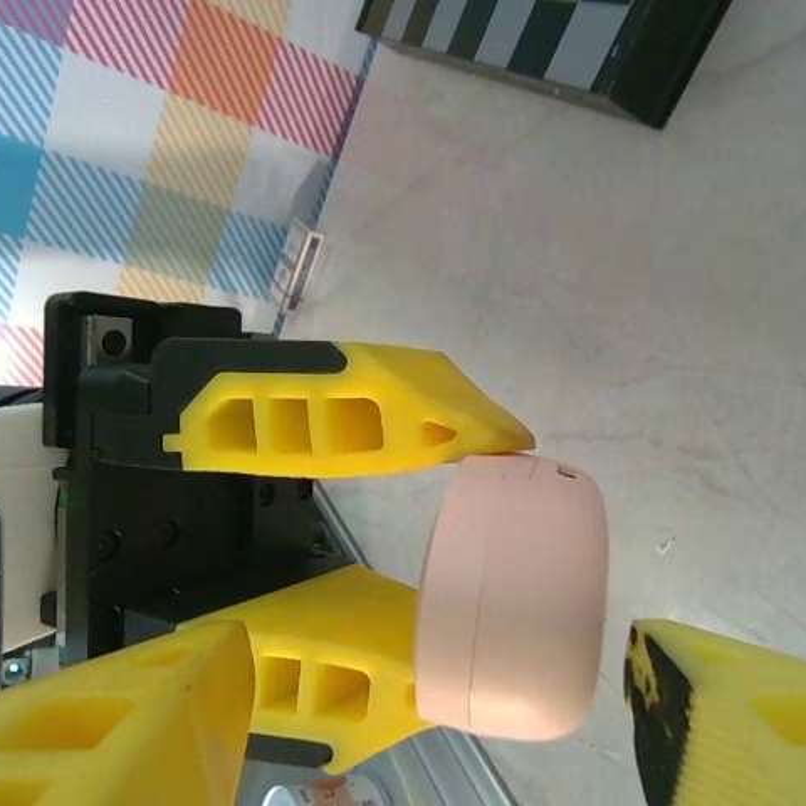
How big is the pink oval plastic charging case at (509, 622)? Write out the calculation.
Physical span ≈ 4.5 cm
Endpoints: (499, 738), (524, 454)
Span in the image = sqrt((524 - 499)^2 + (738 - 454)^2) = 285 px
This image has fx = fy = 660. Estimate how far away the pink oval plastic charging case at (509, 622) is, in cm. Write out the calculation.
Distance from the camera = focal length * physical span / span in the image = 660 * 4.5 / 285 = 10.4 cm
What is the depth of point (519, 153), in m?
0.427
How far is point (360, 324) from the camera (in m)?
0.570
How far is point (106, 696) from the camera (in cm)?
6.9
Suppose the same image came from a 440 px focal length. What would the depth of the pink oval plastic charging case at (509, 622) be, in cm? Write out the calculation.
Distance from the camera = focal length * physical span / span in the image = 440 * 4.5 / 285 = 6.9 cm
